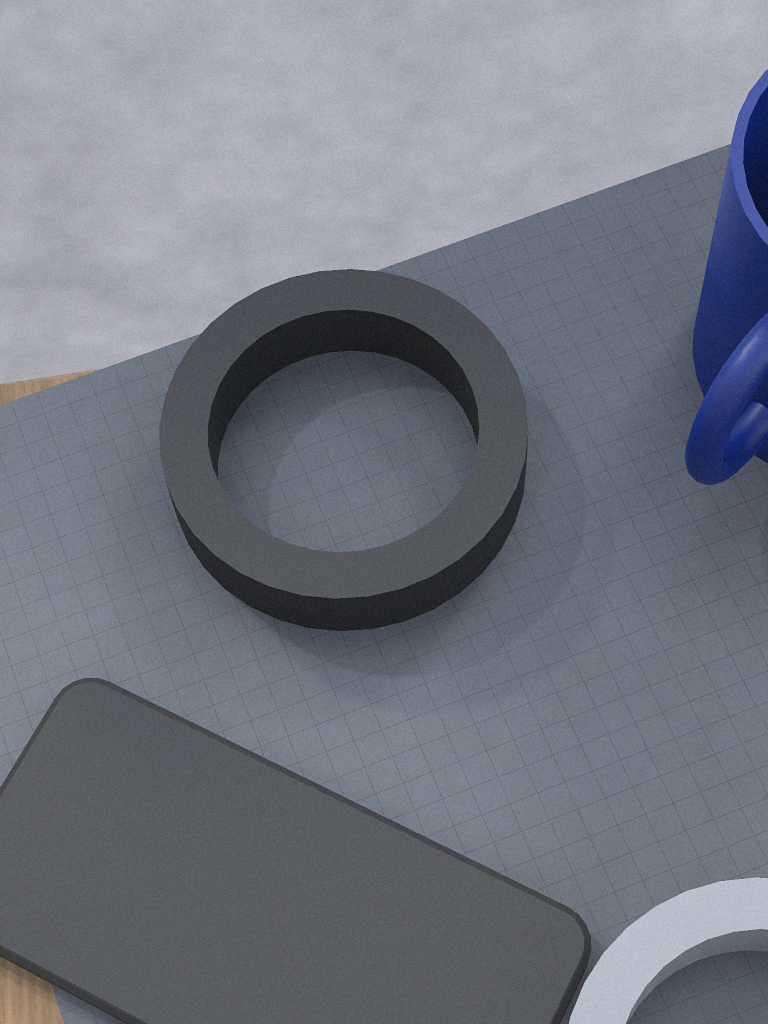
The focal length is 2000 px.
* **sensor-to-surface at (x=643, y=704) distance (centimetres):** 55
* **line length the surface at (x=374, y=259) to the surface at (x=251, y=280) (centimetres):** 7
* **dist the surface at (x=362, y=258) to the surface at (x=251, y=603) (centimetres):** 60
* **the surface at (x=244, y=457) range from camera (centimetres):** 58
